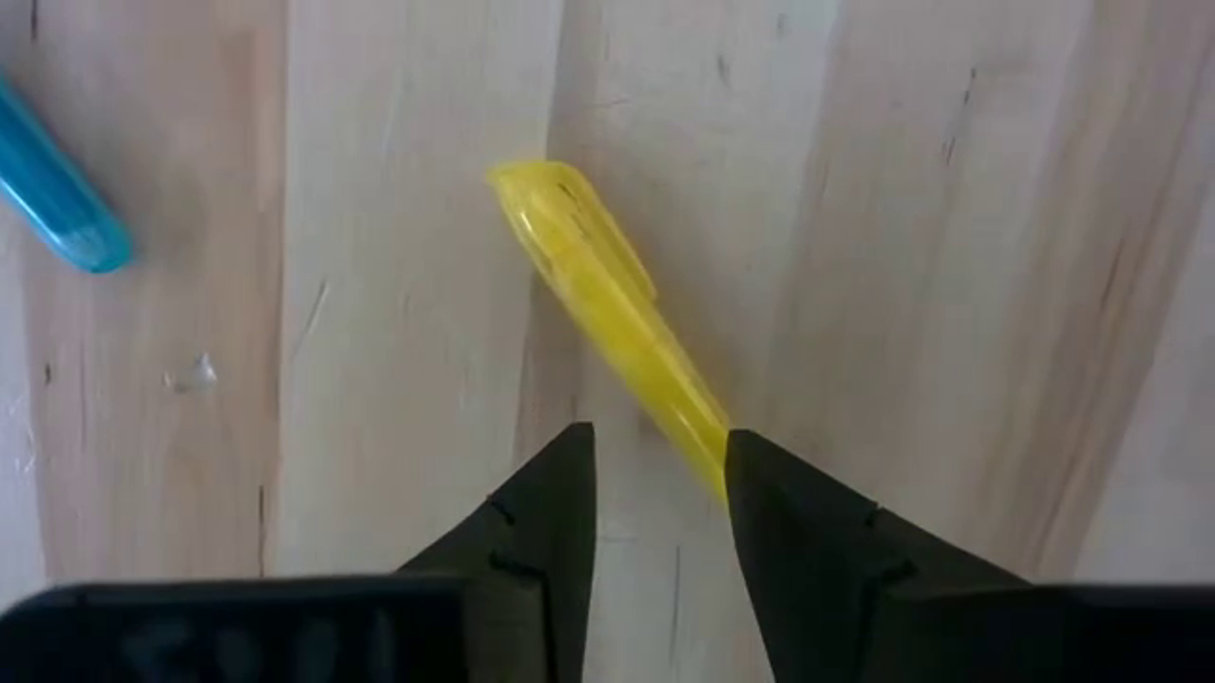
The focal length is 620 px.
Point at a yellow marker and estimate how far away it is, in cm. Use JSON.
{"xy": [608, 313], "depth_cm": 10.7}
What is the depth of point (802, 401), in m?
0.122
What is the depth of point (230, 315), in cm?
11.0
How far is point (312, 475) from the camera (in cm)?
11.9
